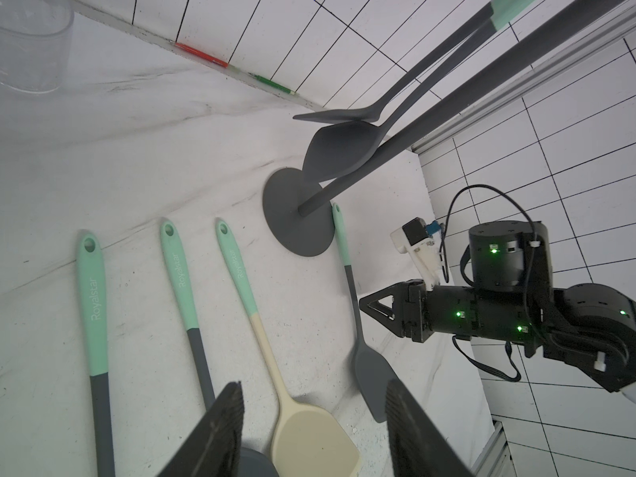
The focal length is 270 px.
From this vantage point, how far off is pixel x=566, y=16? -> Somewhere near 19.3 centimetres.
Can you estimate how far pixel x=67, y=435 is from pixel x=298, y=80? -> About 54.1 centimetres.
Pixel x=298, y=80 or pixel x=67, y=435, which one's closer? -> Pixel x=67, y=435 is closer.
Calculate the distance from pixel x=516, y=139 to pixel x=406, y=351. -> That's roughly 52.6 centimetres.
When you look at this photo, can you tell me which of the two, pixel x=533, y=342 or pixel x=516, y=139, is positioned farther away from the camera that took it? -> Pixel x=516, y=139 is more distant.
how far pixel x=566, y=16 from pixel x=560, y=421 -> They're about 71.2 centimetres apart.
